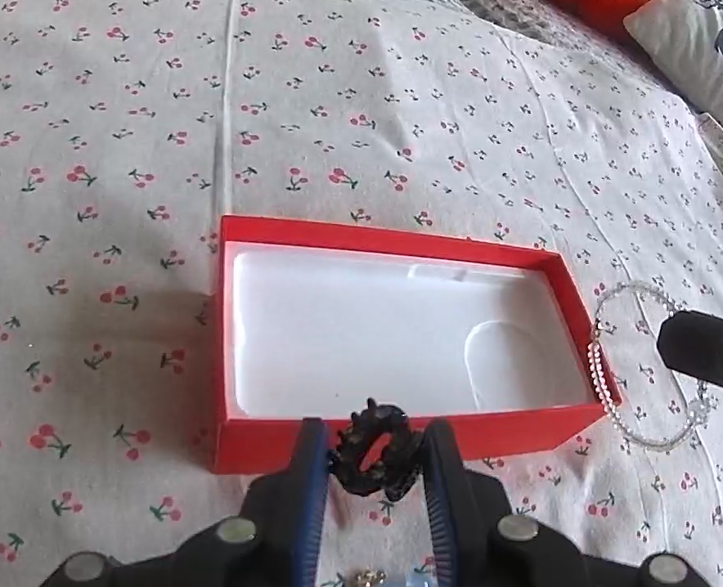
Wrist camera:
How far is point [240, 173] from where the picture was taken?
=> 286 mm.
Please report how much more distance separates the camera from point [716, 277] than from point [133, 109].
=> 115 mm.
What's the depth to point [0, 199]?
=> 223 mm.
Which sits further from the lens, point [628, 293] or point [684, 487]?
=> Point [628, 293].
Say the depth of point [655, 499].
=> 241 mm.
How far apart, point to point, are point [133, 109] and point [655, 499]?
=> 411 mm.
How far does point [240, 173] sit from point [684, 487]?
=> 337 mm.
